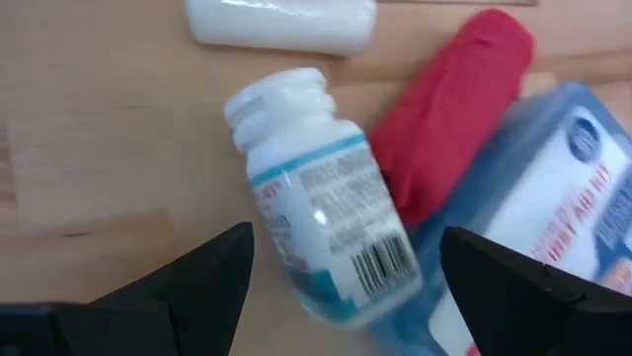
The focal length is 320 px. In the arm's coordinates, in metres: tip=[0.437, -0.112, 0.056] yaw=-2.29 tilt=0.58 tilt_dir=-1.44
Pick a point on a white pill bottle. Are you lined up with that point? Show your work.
White pill bottle: pixel (321, 235)
Going straight down, the gripper lands at: (348, 238)
Offset right in the image ≈ -0.014 m
Offset up in the image ≈ 0.002 m
Image right, in the arm's axes = (cos(yaw), sin(yaw)) = (cos(-2.29), sin(-2.29)) = (-0.659, -0.752)
Image up, in the arm's axes = (-sin(yaw), cos(yaw)) = (0.752, -0.659)
Move = offset right · image right + offset up · image up = -0.014 · (-0.659, -0.752) + 0.002 · (0.752, -0.659) = (0.011, 0.009) m
New position = tip + move = (0.437, -0.112) + (0.011, 0.009) = (0.448, -0.103) m
Distance to move = √(0.011² + 0.009²) = 0.014 m
Lined up (within 0.02 m)? 0.014 < 0.02, so yes
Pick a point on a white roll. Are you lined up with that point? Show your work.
White roll: pixel (281, 23)
Going straight down, the gripper lands at: (348, 238)
Offset right in the image ≈ -0.017 m
Offset up in the image ≈ 0.089 m
Image right, in the arm's axes = (cos(yaw), sin(yaw)) = (cos(-2.29), sin(-2.29)) = (-0.659, -0.752)
Image up, in the arm's axes = (-sin(yaw), cos(yaw)) = (0.752, -0.659)
Move = offset right · image right + offset up · image up = -0.017 · (-0.659, -0.752) + 0.089 · (0.752, -0.659) = (0.078, -0.046) m
New position = tip + move = (0.437, -0.112) + (0.078, -0.046) = (0.515, -0.158) m
Distance to move = √(0.078² + (-0.046)²) = 0.091 m
Lined up (within 0.02 m)? 0.091 ≥ 0.02, so no
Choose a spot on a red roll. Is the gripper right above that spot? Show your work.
Red roll: pixel (449, 125)
Going straight down, the gripper lands at: (348, 238)
Offset right in the image ≈ 0.048 m
Offset up in the image ≈ 0.044 m
Image right, in the arm's axes = (cos(yaw), sin(yaw)) = (cos(-2.29), sin(-2.29)) = (-0.659, -0.752)
Image up, in the arm's axes = (-sin(yaw), cos(yaw)) = (0.752, -0.659)
Move = offset right · image right + offset up · image up = 0.048 · (-0.659, -0.752) + 0.044 · (0.752, -0.659) = (0.001, -0.065) m
New position = tip + move = (0.437, -0.112) + (0.001, -0.065) = (0.438, -0.177) m
Distance to move = √(0.001² + (-0.065)²) = 0.065 m
Lined up (within 0.02 m)? 0.065 ≥ 0.02, so no
